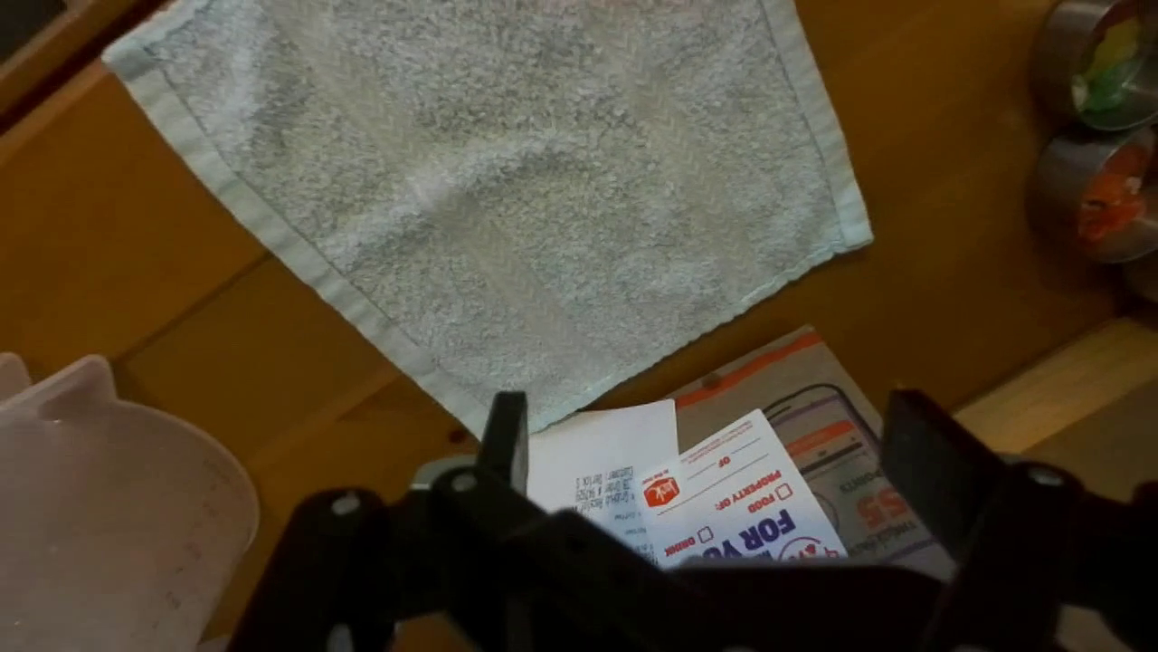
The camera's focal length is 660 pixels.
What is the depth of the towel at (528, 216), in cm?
29.4
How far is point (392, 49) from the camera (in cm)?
24.7
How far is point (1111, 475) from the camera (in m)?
0.35
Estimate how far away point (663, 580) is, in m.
0.08
